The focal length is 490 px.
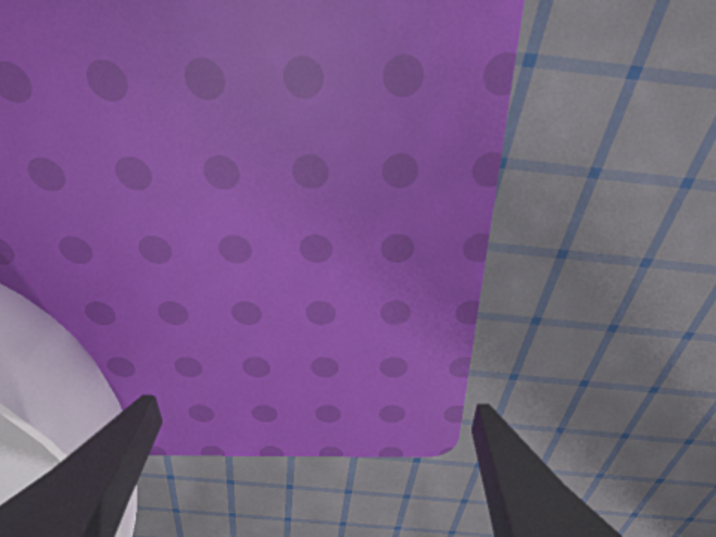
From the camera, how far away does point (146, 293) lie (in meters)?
0.178

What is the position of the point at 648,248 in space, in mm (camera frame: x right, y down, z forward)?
(98, -7, 166)

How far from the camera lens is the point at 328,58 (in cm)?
13.4

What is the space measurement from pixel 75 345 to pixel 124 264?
1.23 inches

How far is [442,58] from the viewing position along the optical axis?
0.437ft

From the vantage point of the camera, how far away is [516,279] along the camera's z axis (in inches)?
6.84

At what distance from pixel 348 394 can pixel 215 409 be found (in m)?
0.059

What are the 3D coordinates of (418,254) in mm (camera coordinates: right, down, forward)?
(21, -5, 167)

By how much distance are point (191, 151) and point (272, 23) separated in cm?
4.5

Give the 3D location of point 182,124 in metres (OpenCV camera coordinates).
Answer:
(-0.052, -0.043, 0.144)

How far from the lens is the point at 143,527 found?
10.51 inches

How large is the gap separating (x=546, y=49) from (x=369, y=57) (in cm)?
4.8

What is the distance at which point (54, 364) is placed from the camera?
13.7cm

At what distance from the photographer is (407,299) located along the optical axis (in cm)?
17.8

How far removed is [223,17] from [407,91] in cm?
5.3

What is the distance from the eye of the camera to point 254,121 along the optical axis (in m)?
0.143

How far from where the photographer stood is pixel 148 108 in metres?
0.142
